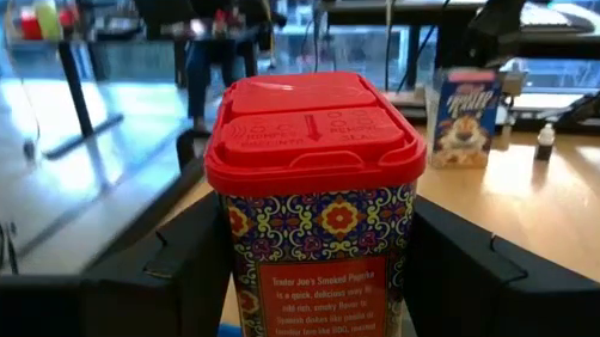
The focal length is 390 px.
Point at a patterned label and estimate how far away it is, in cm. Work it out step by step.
Pixel: (319, 243)
Opposite edges: (234, 275), (403, 263)
Size in the image = sqrt((403 - 234)**2 + (275 - 263)**2) = 169 px
Real size ~ 3.8 cm
Distance = focal length * real size / size in the image = 390 * 3.8 / 169 = 8.8 cm
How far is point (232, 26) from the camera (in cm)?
208.1
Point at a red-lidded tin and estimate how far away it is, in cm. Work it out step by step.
Pixel: (316, 152)
Opposite edges: (226, 209), (412, 209)
Size in the image = 412 - 226 = 186 px
Real size ~ 3.9 cm
Distance = focal length * real size / size in the image = 390 * 3.9 / 186 = 8.2 cm
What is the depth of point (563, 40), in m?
0.92
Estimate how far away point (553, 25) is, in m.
0.95
